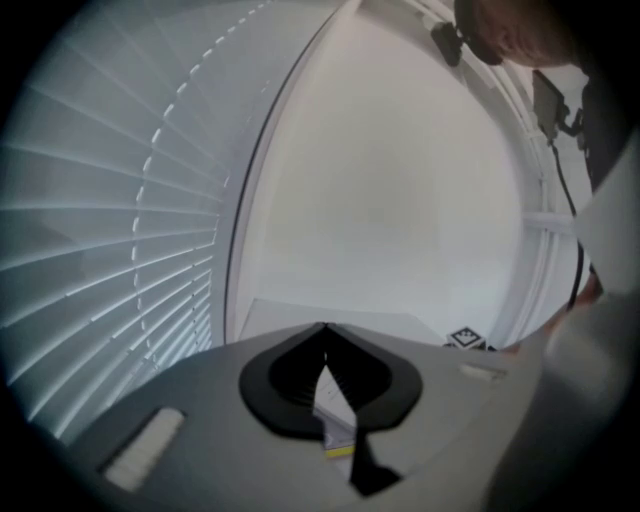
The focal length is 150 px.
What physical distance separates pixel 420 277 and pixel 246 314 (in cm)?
75.1

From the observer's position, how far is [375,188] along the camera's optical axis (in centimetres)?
52.0

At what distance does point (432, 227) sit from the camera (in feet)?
1.953

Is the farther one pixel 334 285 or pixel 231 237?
pixel 334 285

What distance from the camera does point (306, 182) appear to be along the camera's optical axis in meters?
0.485

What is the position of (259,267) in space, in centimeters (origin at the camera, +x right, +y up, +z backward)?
(-22.4, -4.7, -52.9)

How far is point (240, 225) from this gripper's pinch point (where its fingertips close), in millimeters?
217

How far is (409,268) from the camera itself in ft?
2.034

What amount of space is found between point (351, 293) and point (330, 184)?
43.0 centimetres

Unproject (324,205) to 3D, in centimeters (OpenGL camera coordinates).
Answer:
(1.3, 17.2, -51.2)

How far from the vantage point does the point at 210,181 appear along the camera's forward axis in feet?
0.518

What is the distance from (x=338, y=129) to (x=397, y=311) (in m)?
0.824

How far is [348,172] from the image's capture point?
0.495 meters

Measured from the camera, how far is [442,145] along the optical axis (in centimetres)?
52.0

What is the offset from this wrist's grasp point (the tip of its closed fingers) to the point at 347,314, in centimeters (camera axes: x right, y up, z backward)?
(10.4, -19.7, -48.9)

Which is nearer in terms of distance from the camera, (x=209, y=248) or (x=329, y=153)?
(x=209, y=248)

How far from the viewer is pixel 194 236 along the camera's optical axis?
0.159 metres

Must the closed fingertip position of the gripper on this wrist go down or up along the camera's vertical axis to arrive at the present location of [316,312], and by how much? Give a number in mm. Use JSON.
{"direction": "down", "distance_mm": 175}

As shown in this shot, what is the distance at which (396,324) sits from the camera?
1.989 feet

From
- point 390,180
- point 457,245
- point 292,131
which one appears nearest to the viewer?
point 292,131

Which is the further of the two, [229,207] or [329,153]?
[329,153]

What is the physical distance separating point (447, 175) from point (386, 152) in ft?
1.199

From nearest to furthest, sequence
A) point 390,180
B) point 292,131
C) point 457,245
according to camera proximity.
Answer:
1. point 292,131
2. point 390,180
3. point 457,245

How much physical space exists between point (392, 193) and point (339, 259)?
1.094 ft

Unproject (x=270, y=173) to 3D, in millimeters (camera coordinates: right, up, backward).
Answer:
(-143, 232, -390)

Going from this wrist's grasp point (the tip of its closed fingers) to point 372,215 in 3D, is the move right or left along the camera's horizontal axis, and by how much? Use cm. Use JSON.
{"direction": "right", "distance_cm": 18.7}

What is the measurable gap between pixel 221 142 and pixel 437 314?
1.128 metres
